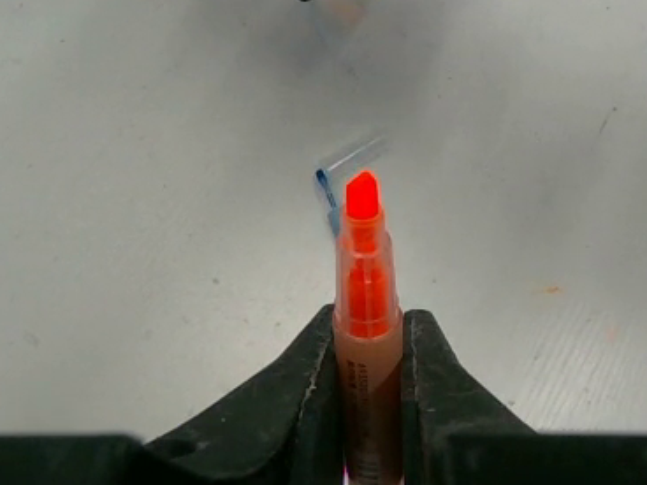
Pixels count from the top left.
<question>Is the orange highlighter near 364,320 in front of the surface at 294,266, as seen from the camera?</question>
<answer>yes</answer>
<question>How far off is the surface at 317,343 from whoever took this picture? Measure in mm.</question>
<answer>120 mm</answer>
<question>Compared with the surface at 596,188, is the surface at 257,401 closer to the camera?</question>
<answer>yes</answer>
<question>How far do you reckon the orange highlighter near 364,320 is from the surface at 257,401? Measure in mm.</question>
<answer>26 mm</answer>
<question>How far is the surface at 486,197 from me, looking through this camera? Measure in mm.</question>
<answer>368 mm</answer>
<question>How far does the surface at 486,197 sit from the surface at 343,109? Measure in mm.</question>
<answer>93 mm</answer>
<question>dist the surface at 596,188 to the surface at 294,266? Measure in mm.</question>
<answer>172 mm</answer>
<question>the camera and the surface at 29,143 more than 200 mm apart?</question>
<answer>yes</answer>
